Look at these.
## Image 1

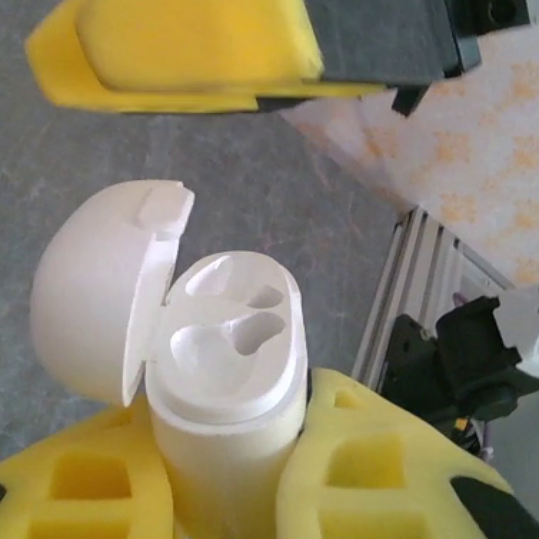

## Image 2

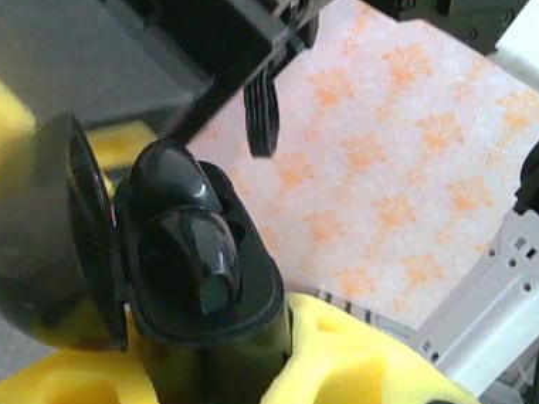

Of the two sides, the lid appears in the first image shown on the left.
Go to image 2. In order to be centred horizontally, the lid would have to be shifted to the right.
